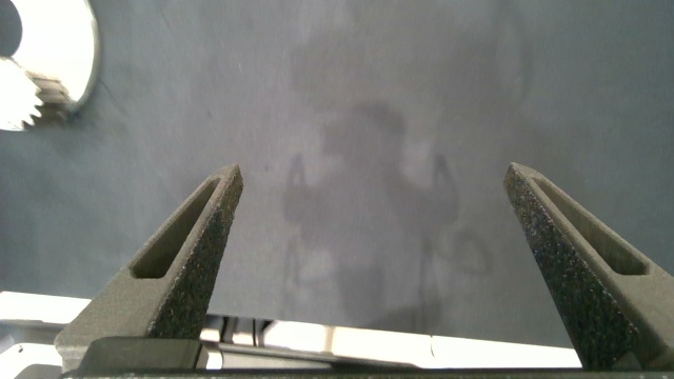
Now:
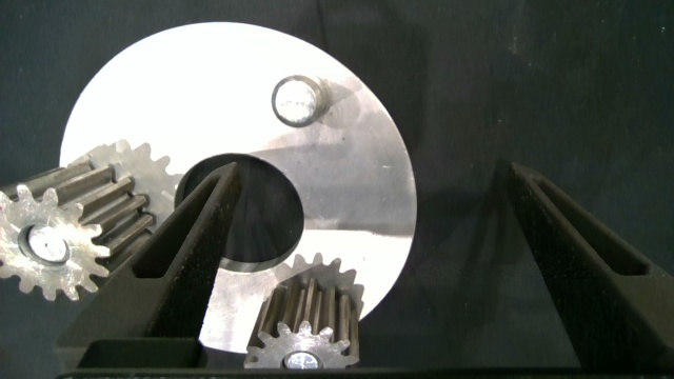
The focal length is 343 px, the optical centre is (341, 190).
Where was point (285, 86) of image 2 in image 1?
out of view
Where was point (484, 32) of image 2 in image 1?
out of view
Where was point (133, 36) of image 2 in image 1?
out of view
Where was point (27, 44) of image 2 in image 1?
out of view
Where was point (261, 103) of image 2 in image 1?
out of view
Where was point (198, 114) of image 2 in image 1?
out of view
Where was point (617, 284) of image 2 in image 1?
on the gripper
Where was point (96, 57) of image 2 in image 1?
out of view
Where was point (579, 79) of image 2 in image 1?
out of view
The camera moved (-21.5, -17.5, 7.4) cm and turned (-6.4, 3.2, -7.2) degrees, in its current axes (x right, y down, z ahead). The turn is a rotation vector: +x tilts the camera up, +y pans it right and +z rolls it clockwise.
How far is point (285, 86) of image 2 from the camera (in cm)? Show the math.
In image 1: out of view, so can't triangulate
Depth by eye ≈ 11.4 cm
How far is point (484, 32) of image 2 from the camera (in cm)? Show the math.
In image 1: out of view, so can't triangulate
Depth by eye ≈ 11.9 cm
